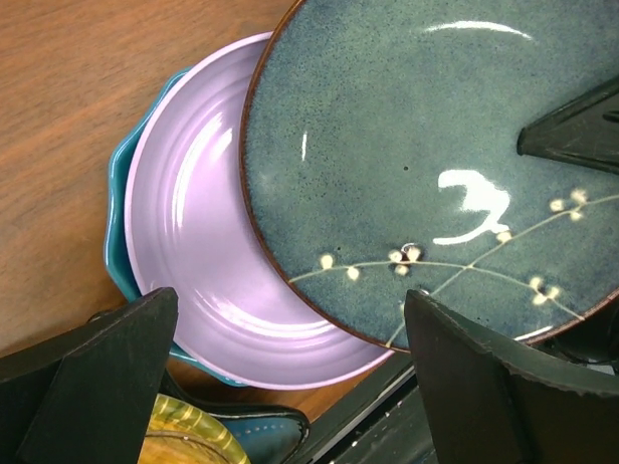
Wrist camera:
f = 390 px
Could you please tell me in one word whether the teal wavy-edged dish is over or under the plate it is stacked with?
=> Under
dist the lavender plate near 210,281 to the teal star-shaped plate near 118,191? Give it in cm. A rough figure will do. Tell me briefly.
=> The distance is about 7 cm.
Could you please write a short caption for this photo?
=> A gripper holds a glossy grey-green plate with a branch design above a lavender plate.
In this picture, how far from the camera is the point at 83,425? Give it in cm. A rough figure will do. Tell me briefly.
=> 9 cm, roughly.
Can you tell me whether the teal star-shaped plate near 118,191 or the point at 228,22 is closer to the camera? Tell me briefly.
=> The teal star-shaped plate near 118,191.
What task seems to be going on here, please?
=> Stacking or unstacking plates
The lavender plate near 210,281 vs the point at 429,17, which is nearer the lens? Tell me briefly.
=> The point at 429,17, it seems.
